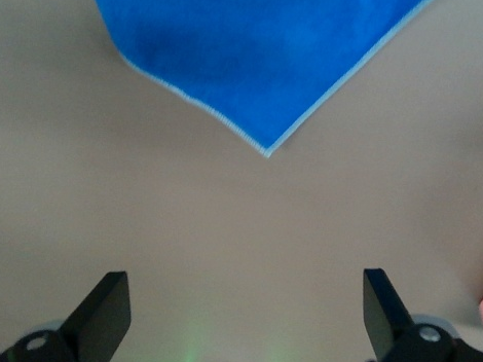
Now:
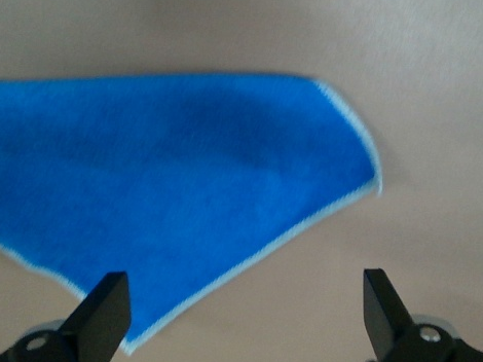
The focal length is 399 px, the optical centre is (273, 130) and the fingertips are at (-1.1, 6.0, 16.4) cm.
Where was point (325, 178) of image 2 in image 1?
out of view
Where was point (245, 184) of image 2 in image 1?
[343, 4]
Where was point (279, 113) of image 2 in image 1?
out of view
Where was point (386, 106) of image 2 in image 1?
out of view
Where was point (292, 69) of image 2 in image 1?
out of view
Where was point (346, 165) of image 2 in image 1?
out of view
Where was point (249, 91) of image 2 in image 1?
out of view
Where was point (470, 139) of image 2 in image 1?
out of view
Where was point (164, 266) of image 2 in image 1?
[284, 88]
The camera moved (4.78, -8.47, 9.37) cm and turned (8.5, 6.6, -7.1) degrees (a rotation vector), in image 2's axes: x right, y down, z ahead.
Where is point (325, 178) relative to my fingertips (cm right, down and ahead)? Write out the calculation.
Same point in image 1: out of view, so can't triangulate
Depth by eye ≈ 25.3 cm
Right of the camera = (x − centre x) × depth ÷ focal length = (325 − 273) × 25.3 ÷ 399 = 3.3 cm
Down from the camera = (y − centre y) × depth ÷ focal length = (178 − 130) × 25.3 ÷ 399 = 3.0 cm
Offset = (right, down, depth) − fingertips = (3.3, 3.0, 25.3) − (-1.1, 6.0, 16.4) = (4.4, -3.0, 8.9) cm
Between the fingers? no
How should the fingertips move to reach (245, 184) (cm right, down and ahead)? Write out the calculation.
Same point in image 1: (343, 4)
Lens distortion: small
Corrected for the turn = (343, 4) rotated by (-8.5, -6.6, 7.1) degrees = (306, 74)
Parallax in y = 74 − 184 = -110 px
Pixels from centre = 74 − 130 = -56 px
Depth = (focal length × move down − pixels from centre × move ahead) ÷ parallax = (399 × (-8.47) − (-56) × 9.37) ÷ (-110) = (-3379.53 − (-524.72)) ÷ (-110) = -2854.81 ÷ (-110) = 26.0 cm
Right of the camera = (x − centre x) × depth ÷ focal length = (245 − 273) × 26.0 ÷ 399 = -1.8 cm
Down from the camera = (y − centre y) × depth ÷ focal length = (184 − 130) × 26.0 ÷ 399 = 3.5 cm
Offset = (right, down, depth) − fingertips = (-1.8, 3.5, 26.0) − (-1.1, 6.0, 16.4) = (-0.7, -2.5, 9.6) cm
Between the fingers? no
